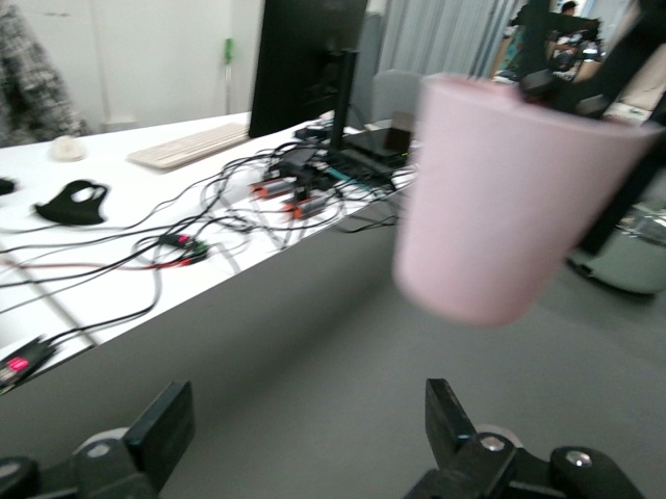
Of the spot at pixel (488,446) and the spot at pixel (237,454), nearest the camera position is the spot at pixel (488,446).
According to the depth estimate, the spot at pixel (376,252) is 83.9 cm from the camera.
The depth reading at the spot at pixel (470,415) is 54.4 cm.
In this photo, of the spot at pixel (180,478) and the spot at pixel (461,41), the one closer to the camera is the spot at pixel (180,478).
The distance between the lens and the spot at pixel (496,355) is 65.0 cm.
